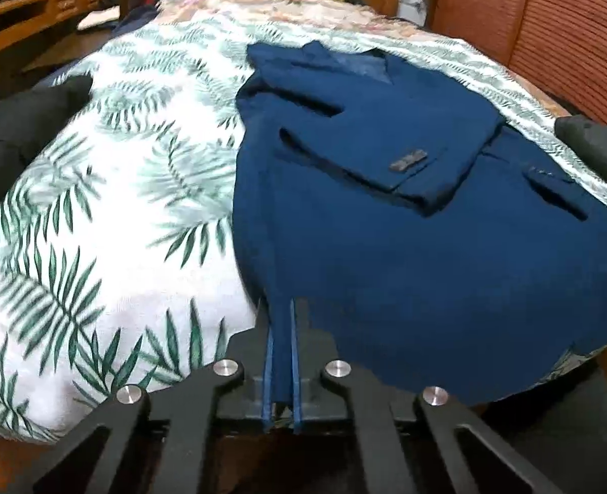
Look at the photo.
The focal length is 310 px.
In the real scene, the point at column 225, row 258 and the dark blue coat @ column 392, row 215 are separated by ten centimetres, point to point.
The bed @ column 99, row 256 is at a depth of fourteen centimetres.
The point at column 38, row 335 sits eleven centimetres from the camera.
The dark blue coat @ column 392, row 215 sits eighteen centimetres from the camera.
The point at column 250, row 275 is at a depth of fourteen centimetres.
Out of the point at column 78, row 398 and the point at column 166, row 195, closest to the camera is the point at column 78, row 398.
